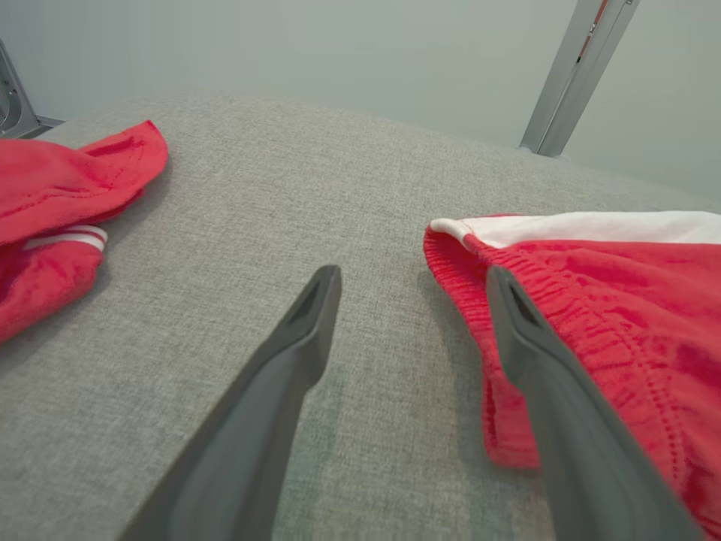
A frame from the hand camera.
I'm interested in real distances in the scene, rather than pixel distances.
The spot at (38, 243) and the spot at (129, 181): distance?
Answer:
4.8 cm
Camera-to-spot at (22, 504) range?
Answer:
10.8 cm
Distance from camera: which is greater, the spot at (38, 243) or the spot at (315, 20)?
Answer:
the spot at (315, 20)
